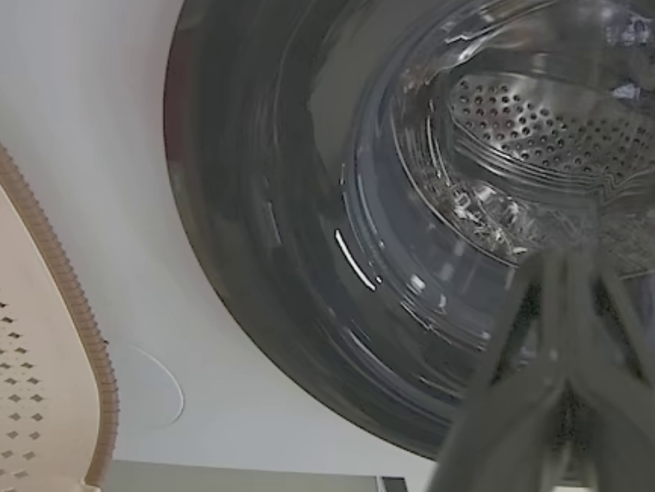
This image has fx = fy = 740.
the surface at (401, 271) depth value: 55.3 centimeters
the surface at (437, 71) z distance from camera: 46.6 centimeters
depth to the surface at (241, 394): 69.0 centimeters
depth reading for the surface at (108, 120): 54.3 centimeters
the surface at (395, 232) distance from the surface at (401, 271): 3.0 centimeters
depth to the surface at (377, 276): 54.9 centimeters
